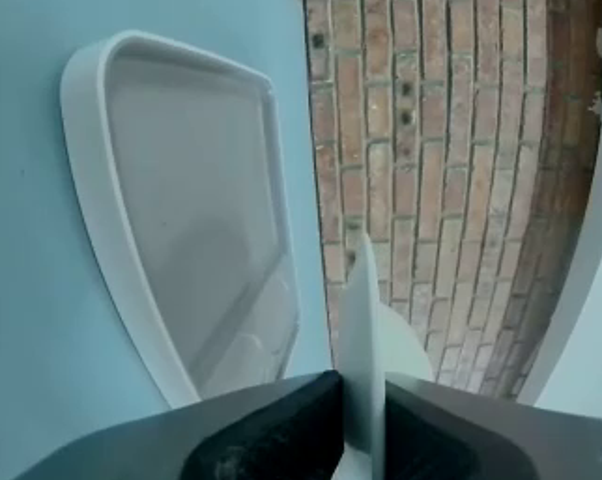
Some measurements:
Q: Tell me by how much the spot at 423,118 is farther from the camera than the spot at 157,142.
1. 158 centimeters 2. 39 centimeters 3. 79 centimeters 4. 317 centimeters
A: 2
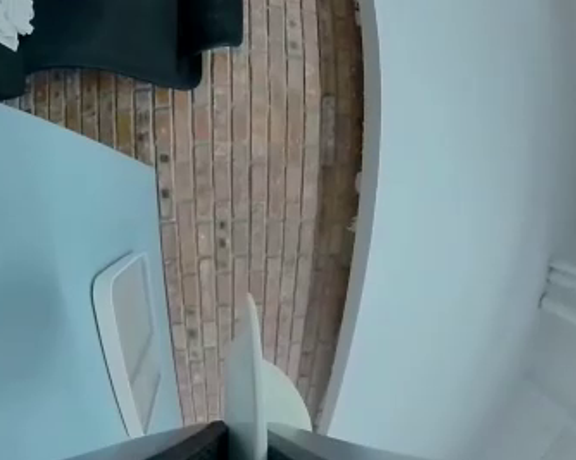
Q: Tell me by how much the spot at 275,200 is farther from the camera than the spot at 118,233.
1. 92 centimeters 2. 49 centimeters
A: 2
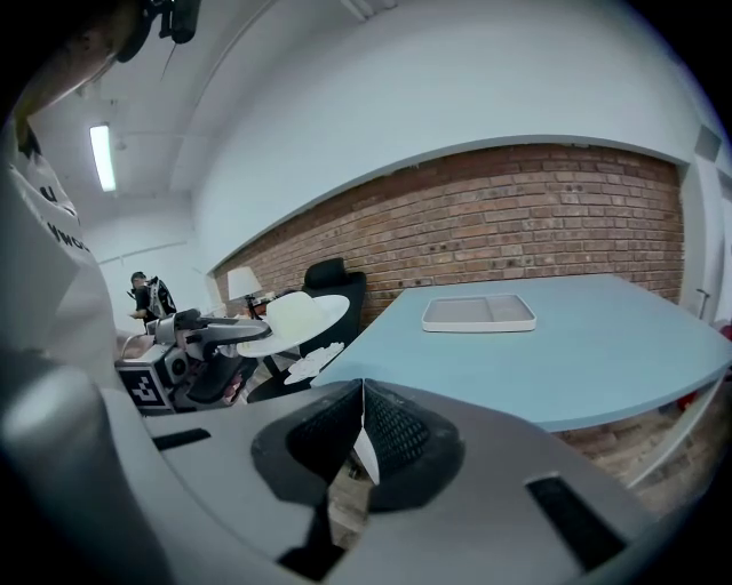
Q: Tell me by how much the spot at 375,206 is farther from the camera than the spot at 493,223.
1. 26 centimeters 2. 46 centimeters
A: 1
